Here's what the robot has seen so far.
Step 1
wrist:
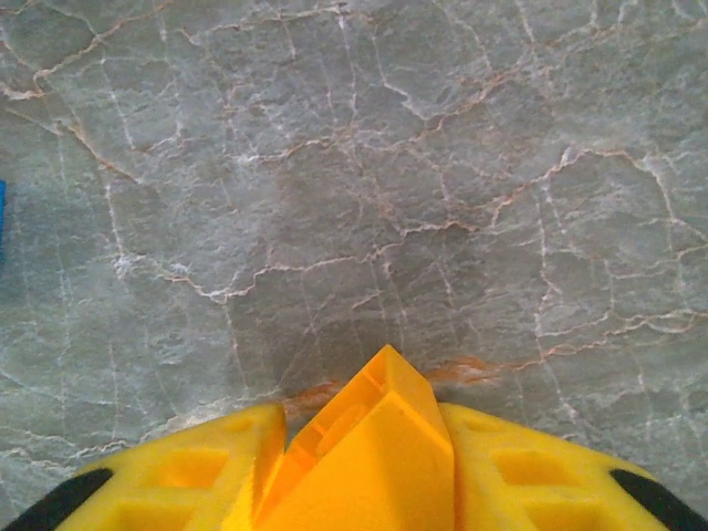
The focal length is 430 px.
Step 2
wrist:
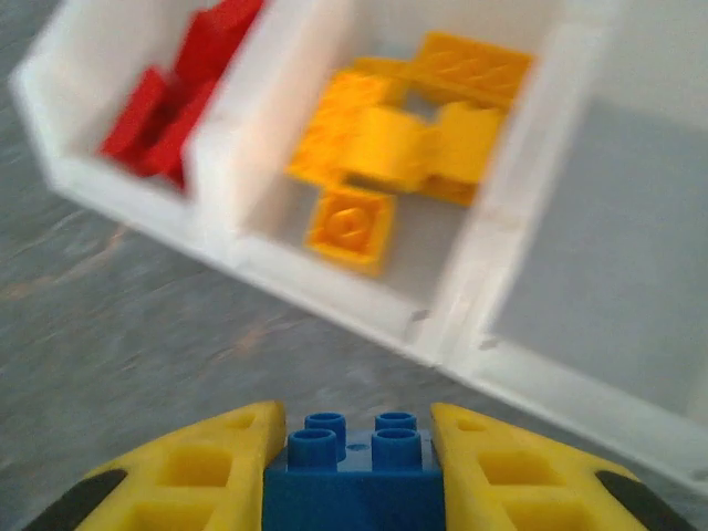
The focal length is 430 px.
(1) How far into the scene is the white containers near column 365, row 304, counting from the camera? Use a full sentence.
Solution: The estimated depth of the white containers near column 365, row 304 from the camera is 193 mm.
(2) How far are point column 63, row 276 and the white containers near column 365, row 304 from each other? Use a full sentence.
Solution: The distance of point column 63, row 276 from the white containers near column 365, row 304 is about 206 mm.
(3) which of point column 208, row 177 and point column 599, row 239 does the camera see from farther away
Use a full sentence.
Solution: Of point column 208, row 177 and point column 599, row 239, the more remote from the camera is point column 599, row 239.
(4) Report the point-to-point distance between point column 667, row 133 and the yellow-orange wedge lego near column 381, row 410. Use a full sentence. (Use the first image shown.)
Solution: The real-world distance between point column 667, row 133 and the yellow-orange wedge lego near column 381, row 410 is approximately 80 mm.
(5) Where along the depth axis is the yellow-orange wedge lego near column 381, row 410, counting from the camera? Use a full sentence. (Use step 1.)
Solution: The yellow-orange wedge lego near column 381, row 410 appears at a camera distance of 66 mm.
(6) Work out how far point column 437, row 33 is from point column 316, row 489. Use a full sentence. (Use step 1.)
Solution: As the crow flies, point column 437, row 33 to point column 316, row 489 is 91 mm.
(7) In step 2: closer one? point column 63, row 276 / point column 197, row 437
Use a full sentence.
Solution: Of point column 63, row 276 and point column 197, row 437, the camera is closer to point column 197, row 437.
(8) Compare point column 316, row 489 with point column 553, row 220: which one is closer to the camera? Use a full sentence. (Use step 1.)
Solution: Between point column 553, row 220 and point column 316, row 489, the nearer to the camera turns out to be point column 316, row 489.
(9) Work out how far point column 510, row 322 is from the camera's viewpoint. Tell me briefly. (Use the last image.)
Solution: The camera depth at point column 510, row 322 is 217 mm.
